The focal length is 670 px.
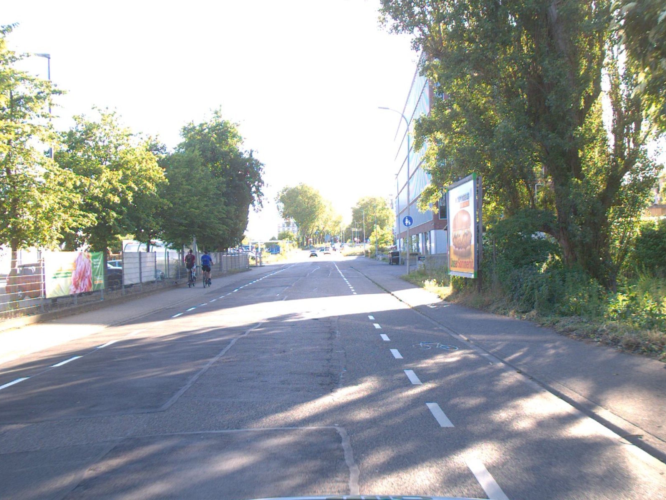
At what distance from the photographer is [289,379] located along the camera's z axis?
820cm

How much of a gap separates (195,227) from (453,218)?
68.1 feet

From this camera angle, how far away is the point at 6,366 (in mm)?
11092

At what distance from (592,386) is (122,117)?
22021 millimetres

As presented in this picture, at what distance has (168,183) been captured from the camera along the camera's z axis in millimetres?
32762

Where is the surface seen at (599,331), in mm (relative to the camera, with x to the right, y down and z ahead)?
(4440, 1300, 11144)

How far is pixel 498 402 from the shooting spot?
694cm

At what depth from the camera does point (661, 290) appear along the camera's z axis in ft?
39.4

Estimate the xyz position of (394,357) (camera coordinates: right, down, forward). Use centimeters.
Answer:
(92, 154, 1009)

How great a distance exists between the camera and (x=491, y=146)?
65.9 ft

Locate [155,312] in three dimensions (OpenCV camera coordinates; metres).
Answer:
(-5.84, 1.95, 22.20)

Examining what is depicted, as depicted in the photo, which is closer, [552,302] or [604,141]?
[552,302]

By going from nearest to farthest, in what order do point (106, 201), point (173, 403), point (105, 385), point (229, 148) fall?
point (173, 403) → point (105, 385) → point (106, 201) → point (229, 148)

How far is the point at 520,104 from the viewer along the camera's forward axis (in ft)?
61.7

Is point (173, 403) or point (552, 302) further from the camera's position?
point (552, 302)

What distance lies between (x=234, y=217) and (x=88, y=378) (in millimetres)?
40250

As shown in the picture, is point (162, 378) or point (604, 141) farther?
point (604, 141)

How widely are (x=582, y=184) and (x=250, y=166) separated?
1494 inches

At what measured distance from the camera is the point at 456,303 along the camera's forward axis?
2089 cm

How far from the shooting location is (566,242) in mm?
21295

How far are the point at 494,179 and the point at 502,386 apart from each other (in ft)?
41.9

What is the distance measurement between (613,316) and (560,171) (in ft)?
24.3

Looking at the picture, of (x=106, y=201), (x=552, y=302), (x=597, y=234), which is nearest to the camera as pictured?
(x=552, y=302)
